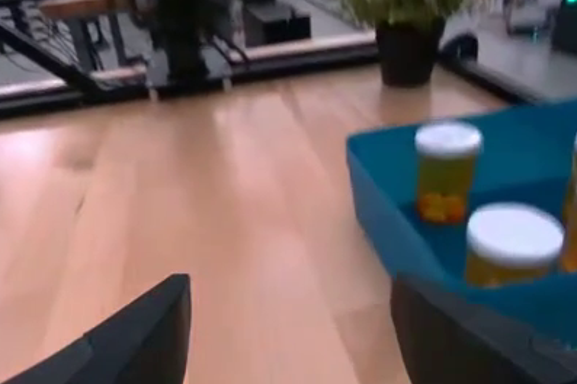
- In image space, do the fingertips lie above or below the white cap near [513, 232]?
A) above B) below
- B
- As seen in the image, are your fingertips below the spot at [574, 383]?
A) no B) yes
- A
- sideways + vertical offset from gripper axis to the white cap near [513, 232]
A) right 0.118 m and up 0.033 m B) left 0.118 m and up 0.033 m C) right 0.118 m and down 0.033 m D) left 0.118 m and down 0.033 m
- C
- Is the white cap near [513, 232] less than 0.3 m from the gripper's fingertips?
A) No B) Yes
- B
